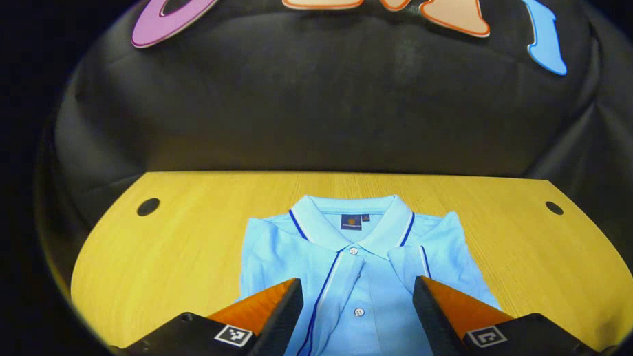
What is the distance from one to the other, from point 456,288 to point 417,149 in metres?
0.272

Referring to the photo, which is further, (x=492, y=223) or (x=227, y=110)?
(x=227, y=110)

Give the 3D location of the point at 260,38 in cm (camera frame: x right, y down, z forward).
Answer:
(-9.6, -23.1, 25.6)

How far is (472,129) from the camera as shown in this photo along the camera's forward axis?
314 mm

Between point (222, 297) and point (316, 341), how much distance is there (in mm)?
110

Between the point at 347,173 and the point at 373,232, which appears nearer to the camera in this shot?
the point at 373,232

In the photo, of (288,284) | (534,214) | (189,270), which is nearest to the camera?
(288,284)

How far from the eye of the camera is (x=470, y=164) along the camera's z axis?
360 mm

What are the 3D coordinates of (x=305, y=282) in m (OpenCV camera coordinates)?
(-0.015, 0.113, 0.191)

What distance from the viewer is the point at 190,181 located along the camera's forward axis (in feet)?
1.291

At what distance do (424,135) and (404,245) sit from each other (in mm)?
221

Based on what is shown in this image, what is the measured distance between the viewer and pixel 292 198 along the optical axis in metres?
0.340

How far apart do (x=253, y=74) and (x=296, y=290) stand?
0.321 meters

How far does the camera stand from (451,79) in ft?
0.873

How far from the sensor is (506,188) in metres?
0.326

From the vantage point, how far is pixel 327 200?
1.037 feet

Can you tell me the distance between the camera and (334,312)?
6.17 inches

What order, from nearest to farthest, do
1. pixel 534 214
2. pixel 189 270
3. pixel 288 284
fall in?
1. pixel 288 284
2. pixel 189 270
3. pixel 534 214

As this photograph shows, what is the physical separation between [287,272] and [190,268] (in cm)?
12.5

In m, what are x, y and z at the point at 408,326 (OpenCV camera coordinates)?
(0.072, 0.145, 0.136)

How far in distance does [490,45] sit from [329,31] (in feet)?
0.855

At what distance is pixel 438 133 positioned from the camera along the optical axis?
0.330 meters

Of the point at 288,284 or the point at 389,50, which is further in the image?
the point at 389,50
